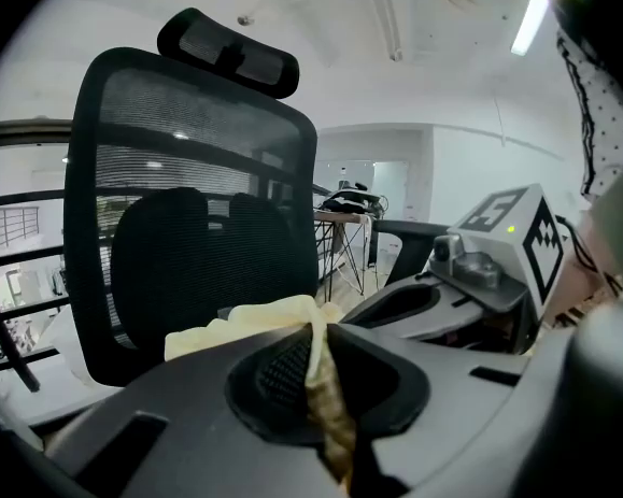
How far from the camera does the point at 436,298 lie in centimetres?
9.9

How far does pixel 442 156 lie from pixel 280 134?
237.6cm

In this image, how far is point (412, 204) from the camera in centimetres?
294.1

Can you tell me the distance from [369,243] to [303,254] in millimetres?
391

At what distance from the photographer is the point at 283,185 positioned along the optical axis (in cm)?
34.3

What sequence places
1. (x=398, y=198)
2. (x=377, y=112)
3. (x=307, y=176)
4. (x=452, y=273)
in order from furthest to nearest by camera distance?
1. (x=398, y=198)
2. (x=377, y=112)
3. (x=307, y=176)
4. (x=452, y=273)

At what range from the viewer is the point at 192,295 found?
0.215m

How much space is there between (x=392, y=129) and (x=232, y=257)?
2.792 m

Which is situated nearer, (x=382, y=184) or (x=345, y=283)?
(x=345, y=283)

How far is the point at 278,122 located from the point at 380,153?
416.8 cm

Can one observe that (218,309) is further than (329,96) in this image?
No

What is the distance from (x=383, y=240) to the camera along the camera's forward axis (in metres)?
3.879

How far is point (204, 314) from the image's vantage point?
229 mm

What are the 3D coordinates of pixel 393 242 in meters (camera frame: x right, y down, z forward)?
(1.913, -0.143, 3.551)

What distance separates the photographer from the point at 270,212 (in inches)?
12.48

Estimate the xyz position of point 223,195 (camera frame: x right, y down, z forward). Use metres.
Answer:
(-0.150, -0.090, 0.250)

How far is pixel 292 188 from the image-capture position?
0.360 m
